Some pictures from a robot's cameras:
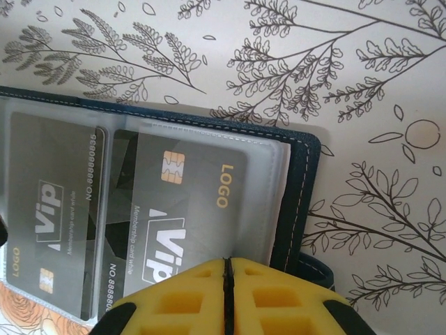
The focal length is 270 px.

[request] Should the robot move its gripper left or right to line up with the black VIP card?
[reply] left
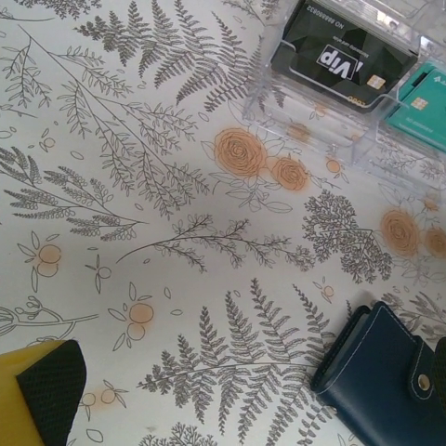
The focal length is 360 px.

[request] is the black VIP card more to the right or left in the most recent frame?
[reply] right
